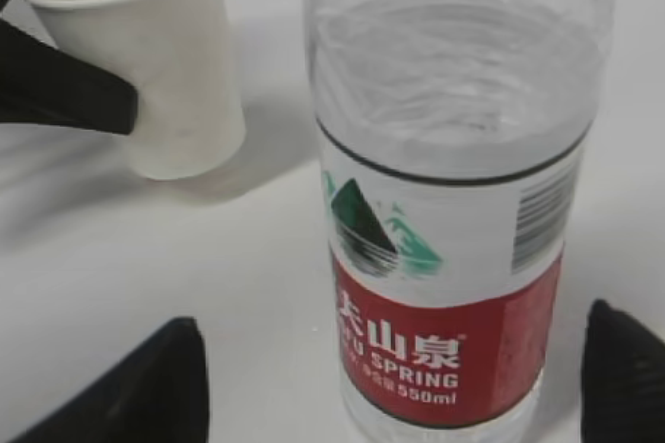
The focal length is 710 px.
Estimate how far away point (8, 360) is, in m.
0.266
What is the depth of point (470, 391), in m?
0.190
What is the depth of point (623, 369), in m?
0.101
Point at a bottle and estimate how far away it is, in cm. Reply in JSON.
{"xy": [463, 66], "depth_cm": 13.1}
